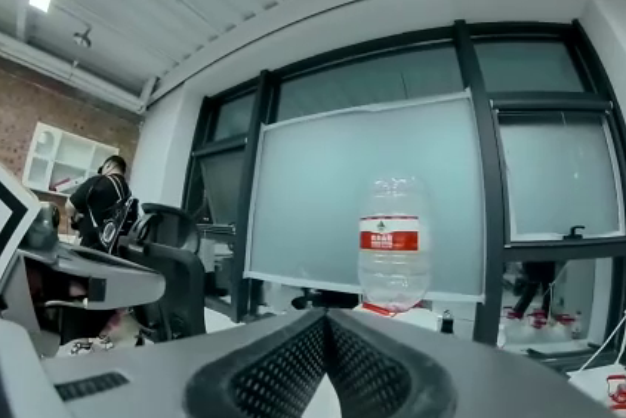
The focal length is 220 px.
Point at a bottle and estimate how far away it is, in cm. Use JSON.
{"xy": [395, 239], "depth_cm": 60.7}
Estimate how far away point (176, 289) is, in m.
0.609
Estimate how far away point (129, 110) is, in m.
2.125
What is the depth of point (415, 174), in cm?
123.2
